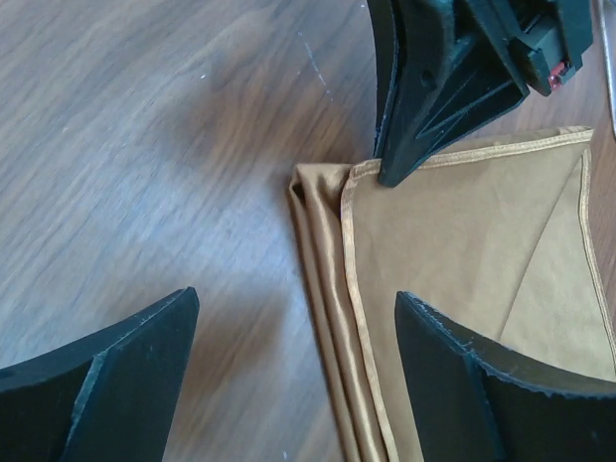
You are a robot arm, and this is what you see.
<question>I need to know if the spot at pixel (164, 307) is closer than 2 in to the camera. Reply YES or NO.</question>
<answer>NO.</answer>
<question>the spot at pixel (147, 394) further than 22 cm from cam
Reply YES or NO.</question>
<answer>NO.</answer>
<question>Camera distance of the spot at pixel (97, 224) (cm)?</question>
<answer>Approx. 17.9 cm.</answer>
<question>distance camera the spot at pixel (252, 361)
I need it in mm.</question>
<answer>Approx. 196 mm.</answer>
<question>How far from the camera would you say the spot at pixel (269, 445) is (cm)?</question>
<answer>Approx. 19.3 cm.</answer>
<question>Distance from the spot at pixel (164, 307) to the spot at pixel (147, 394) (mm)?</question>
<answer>Approx. 26 mm.</answer>
